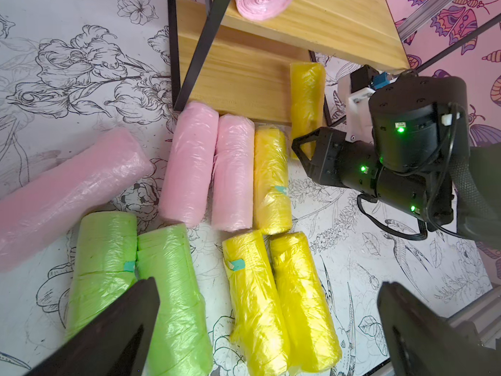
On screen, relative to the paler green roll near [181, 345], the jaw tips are higher.
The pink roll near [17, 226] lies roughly 22.8 cm from the fingertips.
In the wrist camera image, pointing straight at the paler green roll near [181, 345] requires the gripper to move down.
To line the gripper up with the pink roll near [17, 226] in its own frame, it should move 20.4 cm to the left and 4.8 cm down.
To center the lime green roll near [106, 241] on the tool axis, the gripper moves 14.6 cm to the left and 7.3 cm down.
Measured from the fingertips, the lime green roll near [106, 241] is 19.1 cm away.
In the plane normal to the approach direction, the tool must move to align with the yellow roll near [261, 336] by 1.0 cm to the left and 18.7 cm down.
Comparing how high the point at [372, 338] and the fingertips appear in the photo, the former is lower.
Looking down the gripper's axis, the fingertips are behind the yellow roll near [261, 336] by 8.7 cm.
